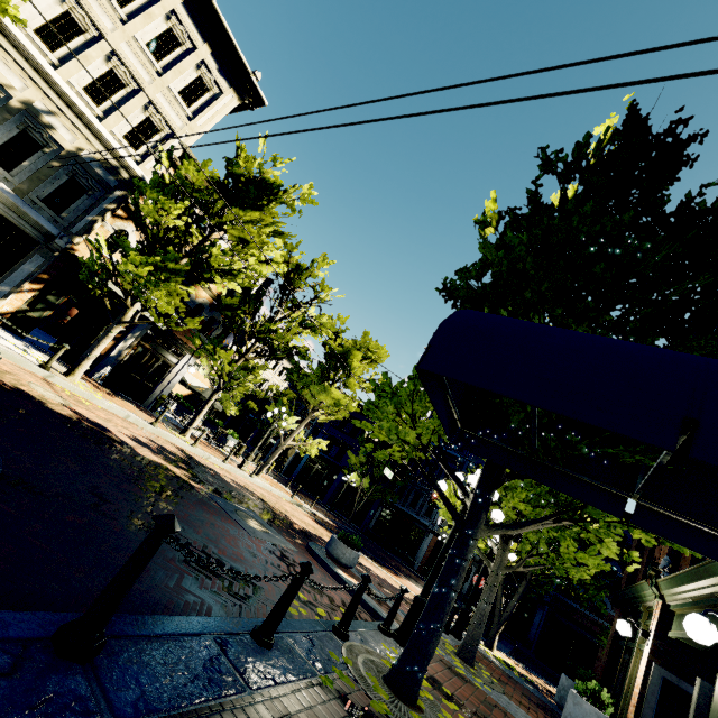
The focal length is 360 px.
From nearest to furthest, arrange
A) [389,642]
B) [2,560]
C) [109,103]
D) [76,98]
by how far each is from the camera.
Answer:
[2,560], [389,642], [76,98], [109,103]

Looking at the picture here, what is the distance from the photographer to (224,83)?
51.3 ft

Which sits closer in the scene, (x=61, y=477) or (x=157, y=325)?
(x=61, y=477)

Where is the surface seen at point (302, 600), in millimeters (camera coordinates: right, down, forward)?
(-963, 4109, 6102)

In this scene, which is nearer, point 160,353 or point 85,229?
point 85,229

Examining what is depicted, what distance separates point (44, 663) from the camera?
201 cm

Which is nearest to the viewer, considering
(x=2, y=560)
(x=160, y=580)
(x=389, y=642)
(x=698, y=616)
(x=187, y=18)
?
(x=2, y=560)

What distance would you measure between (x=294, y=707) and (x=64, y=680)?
1.96 metres

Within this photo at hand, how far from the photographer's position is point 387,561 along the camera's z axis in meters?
22.6

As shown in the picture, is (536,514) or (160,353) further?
(160,353)

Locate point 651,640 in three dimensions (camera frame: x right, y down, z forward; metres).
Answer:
(6.28, 6.04, 7.72)

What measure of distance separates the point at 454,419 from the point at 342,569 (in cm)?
773

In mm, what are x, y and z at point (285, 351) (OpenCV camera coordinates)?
(-3700, -367, 18078)

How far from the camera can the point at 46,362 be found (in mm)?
10133

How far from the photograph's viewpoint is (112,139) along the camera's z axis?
13.0 m

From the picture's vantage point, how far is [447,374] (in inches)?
129

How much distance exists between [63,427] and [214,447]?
47.8ft

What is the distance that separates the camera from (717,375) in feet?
8.37

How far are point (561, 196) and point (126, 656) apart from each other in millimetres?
7275

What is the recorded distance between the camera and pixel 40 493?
13.3ft

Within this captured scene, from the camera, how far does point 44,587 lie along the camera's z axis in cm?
277

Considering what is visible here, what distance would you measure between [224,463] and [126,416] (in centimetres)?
507

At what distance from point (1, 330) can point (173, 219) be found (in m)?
6.71
